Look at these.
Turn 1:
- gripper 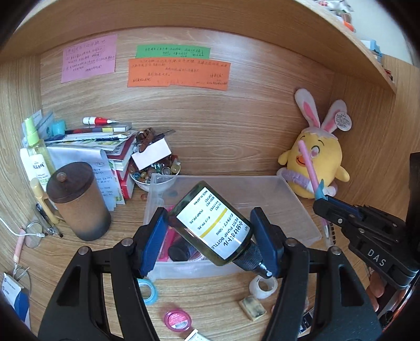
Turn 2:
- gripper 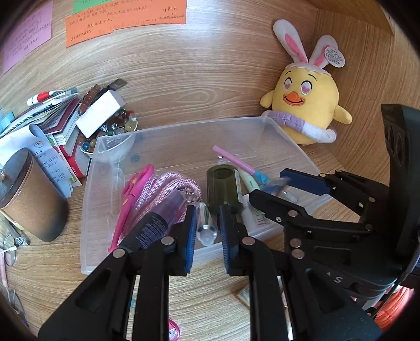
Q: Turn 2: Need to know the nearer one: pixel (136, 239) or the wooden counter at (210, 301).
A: Pixel (136, 239)
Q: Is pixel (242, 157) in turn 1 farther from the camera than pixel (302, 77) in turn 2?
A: Yes
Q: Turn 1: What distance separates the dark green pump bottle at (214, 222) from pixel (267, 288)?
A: 19.3 cm
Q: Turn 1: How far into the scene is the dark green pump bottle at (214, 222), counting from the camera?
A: 9.8 cm
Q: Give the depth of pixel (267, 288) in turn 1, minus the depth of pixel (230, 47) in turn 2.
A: -5.7 cm
